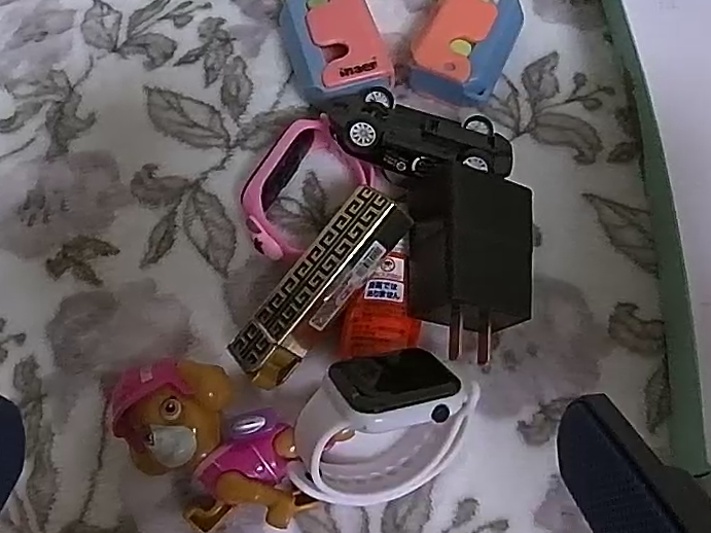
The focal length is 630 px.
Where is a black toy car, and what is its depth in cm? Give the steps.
Position in the image: (406, 140)
Edges: (324, 113), (511, 165)
Size in the image = √((511 - 324)² + (165 - 113)²) = 194 px
Actual size ≈ 7.6 cm
Depth = focal length · actual size / size in the image = 630 · 7.6 / 194 = 24.7 cm
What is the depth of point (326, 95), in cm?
26.9
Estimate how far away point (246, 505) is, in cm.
21.0
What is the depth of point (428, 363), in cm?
19.2
